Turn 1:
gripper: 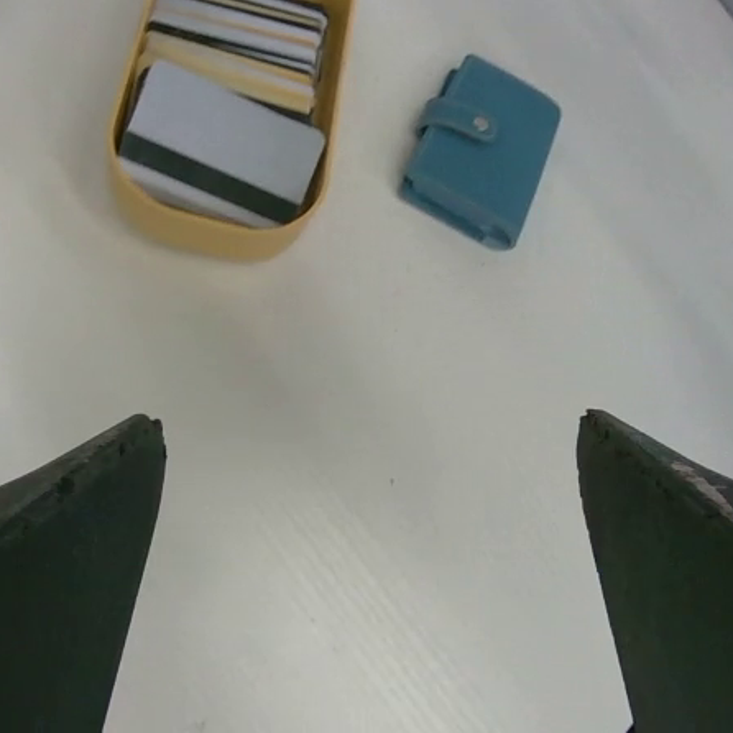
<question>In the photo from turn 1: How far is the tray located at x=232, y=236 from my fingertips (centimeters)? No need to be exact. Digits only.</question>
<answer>19</answer>
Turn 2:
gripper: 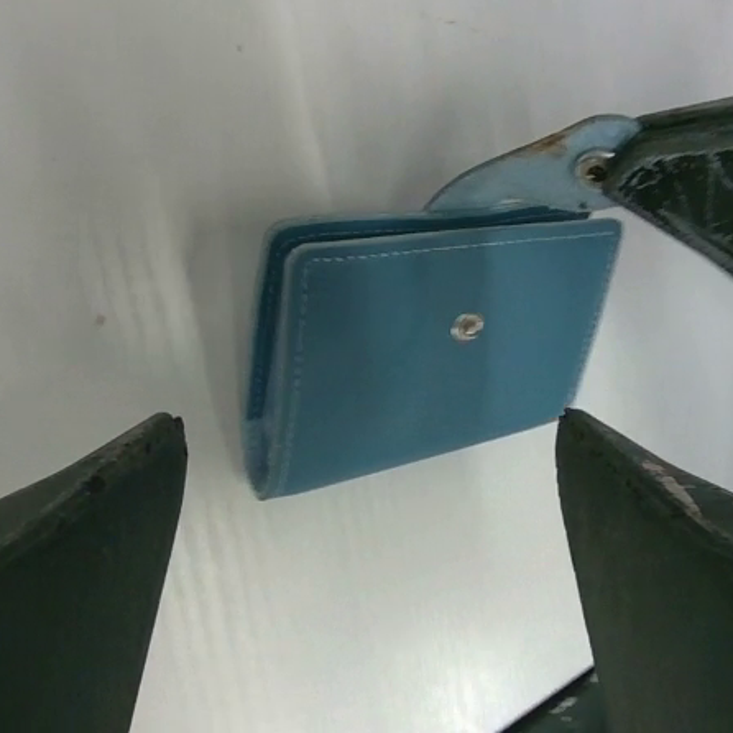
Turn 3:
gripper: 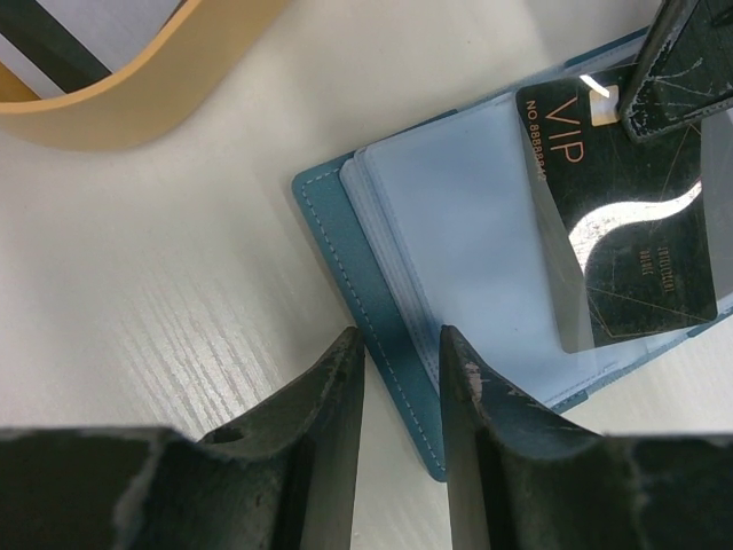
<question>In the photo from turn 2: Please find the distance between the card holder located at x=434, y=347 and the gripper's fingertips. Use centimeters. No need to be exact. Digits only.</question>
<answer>4</answer>
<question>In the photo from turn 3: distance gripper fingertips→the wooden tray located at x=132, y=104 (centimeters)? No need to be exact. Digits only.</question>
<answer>9</answer>
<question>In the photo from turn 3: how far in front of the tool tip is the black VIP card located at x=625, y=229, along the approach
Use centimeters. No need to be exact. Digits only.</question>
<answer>3</answer>
